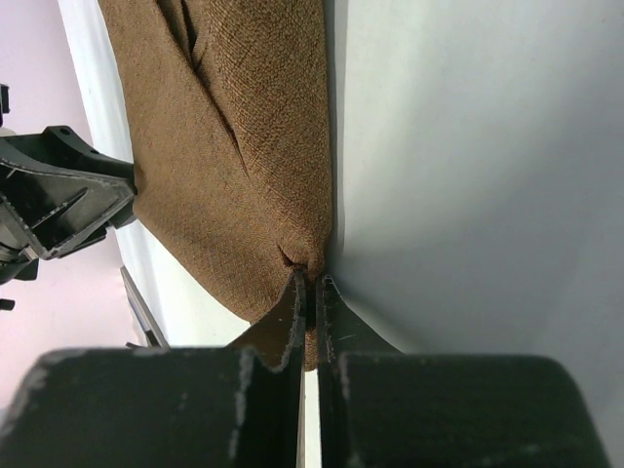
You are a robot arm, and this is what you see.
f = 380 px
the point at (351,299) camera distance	0.150 m.
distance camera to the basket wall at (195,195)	Basket wall not visible.
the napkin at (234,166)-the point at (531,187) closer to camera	The point at (531,187).
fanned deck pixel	Not in view.
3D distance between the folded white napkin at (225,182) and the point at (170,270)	Can't see any folded white napkin.
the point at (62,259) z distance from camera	0.711 m.
